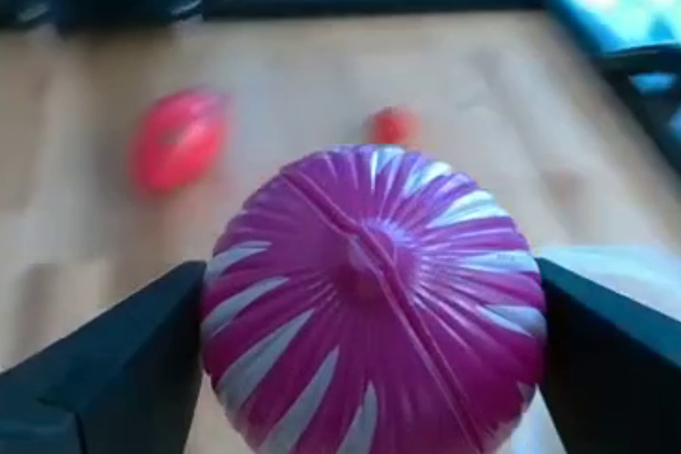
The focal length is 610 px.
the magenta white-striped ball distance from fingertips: 30 millimetres
